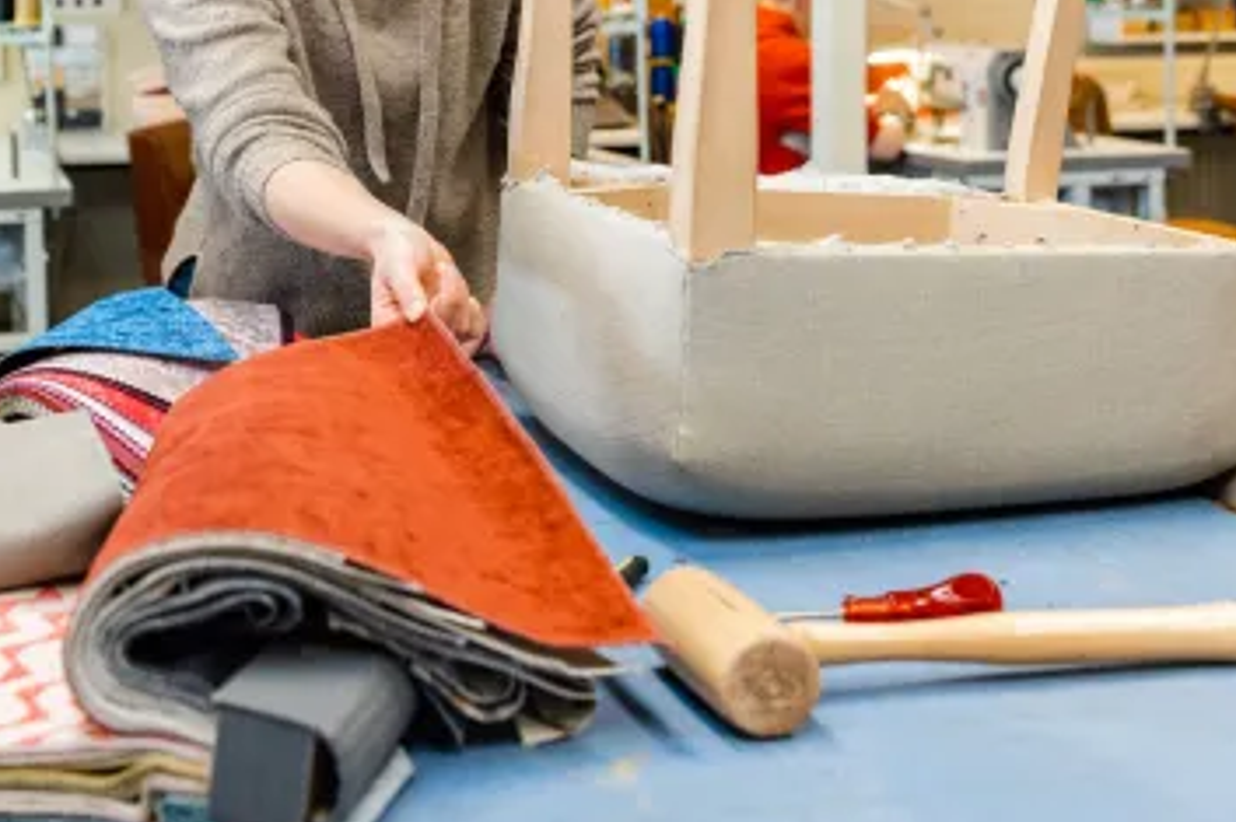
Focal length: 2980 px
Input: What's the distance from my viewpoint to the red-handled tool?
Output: The red-handled tool sits 1.80 m from the camera.
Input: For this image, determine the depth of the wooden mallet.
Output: The wooden mallet appears at a camera distance of 1.68 m.
